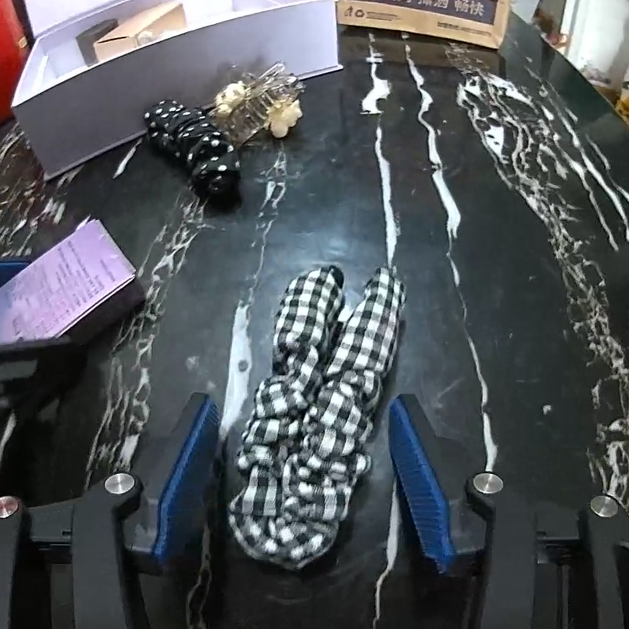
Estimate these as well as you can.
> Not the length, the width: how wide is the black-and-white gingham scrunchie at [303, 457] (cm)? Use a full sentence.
A grasp on the black-and-white gingham scrunchie at [303, 457] requires a jaw opening of about 3.4 centimeters.
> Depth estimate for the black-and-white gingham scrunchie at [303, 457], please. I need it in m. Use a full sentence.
Along the camera's viewing axis, the black-and-white gingham scrunchie at [303, 457] is 0.102 meters out.
